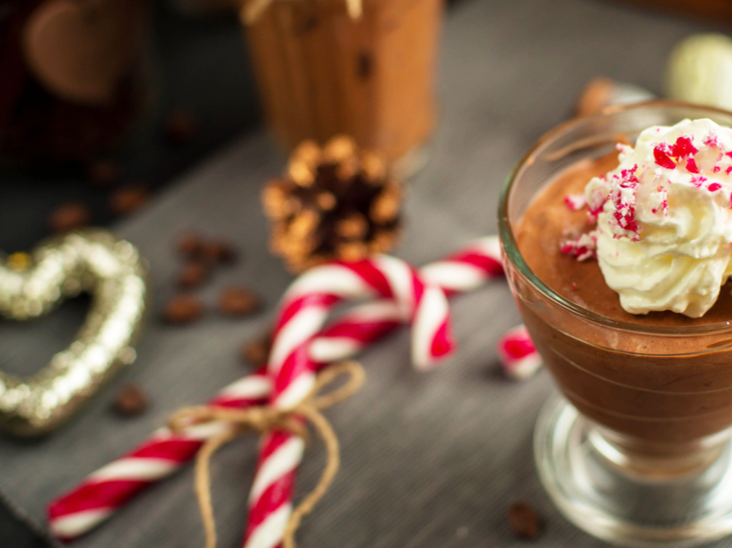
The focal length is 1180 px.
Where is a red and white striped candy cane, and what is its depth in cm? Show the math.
Position in the image: (144, 464)
Opposite edges: (51, 530), (269, 379)
Size in pixels = sqrt((269 - 51)^2 + (530 - 379)^2) = 265 px
Actual size: about 7.3 cm
Depth = focal length * actual size / size in pixels = 1180 * 7.3 / 265 = 32.5 cm
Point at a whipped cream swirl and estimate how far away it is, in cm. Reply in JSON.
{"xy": [702, 219], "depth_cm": 25.7}
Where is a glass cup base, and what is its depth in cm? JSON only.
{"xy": [652, 497], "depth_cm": 32.5}
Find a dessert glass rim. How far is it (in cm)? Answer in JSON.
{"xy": [693, 329], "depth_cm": 25.5}
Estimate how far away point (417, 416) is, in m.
0.35
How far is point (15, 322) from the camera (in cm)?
37.1
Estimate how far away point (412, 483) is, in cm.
33.1
